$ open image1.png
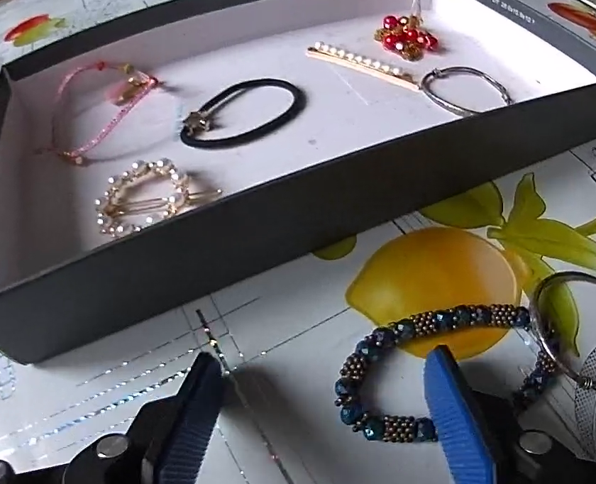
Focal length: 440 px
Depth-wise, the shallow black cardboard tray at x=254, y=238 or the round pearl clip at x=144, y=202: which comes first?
The shallow black cardboard tray, it seems.
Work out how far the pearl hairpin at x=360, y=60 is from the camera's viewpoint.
Estimated at 22.2 centimetres.
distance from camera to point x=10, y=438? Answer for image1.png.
It's 11.2 centimetres away.
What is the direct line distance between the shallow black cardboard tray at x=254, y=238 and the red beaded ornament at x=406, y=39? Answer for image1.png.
They're about 17.4 centimetres apart.
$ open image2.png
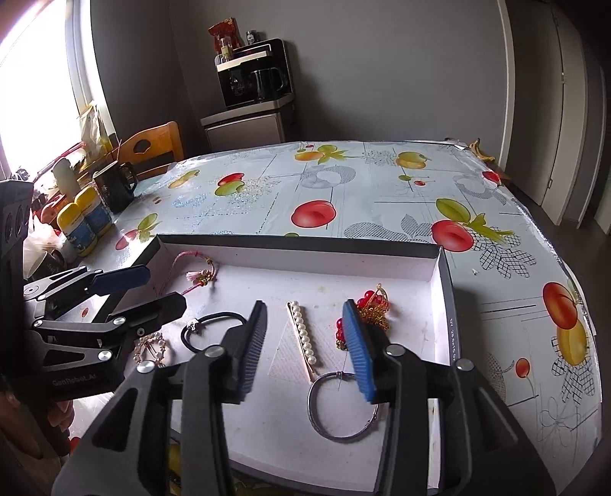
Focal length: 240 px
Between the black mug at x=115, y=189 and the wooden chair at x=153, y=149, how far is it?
About 30.2 centimetres apart.
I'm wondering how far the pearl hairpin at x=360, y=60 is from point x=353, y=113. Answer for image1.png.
That's roughly 4.6 centimetres.
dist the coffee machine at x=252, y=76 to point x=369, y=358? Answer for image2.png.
About 128.6 centimetres.
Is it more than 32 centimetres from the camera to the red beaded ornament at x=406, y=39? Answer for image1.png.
No
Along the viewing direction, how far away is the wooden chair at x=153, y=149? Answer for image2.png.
Close to 63.4 centimetres.
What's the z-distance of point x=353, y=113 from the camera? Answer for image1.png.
Around 19.8 centimetres.
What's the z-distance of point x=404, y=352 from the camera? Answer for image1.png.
About 12.9 centimetres.
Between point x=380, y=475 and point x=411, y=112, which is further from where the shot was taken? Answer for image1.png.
My answer is point x=411, y=112.
